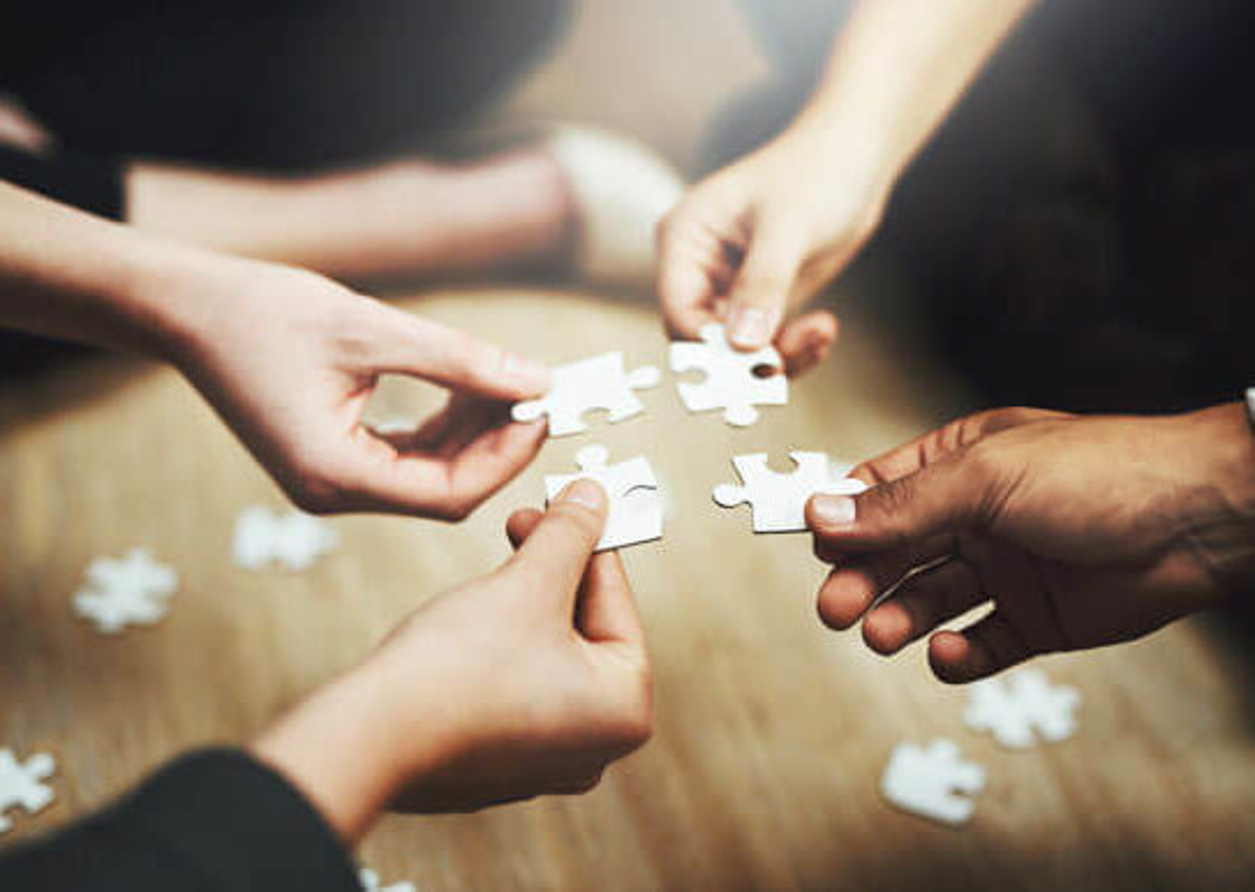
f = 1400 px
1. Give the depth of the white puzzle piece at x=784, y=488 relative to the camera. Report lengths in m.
About 0.428 m
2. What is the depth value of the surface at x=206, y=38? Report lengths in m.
About 0.639 m
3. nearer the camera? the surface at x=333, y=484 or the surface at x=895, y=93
The surface at x=333, y=484
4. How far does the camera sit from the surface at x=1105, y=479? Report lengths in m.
About 0.398 m
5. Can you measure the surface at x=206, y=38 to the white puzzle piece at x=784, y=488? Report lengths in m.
About 0.376 m
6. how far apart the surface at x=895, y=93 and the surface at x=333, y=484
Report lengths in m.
About 0.263 m
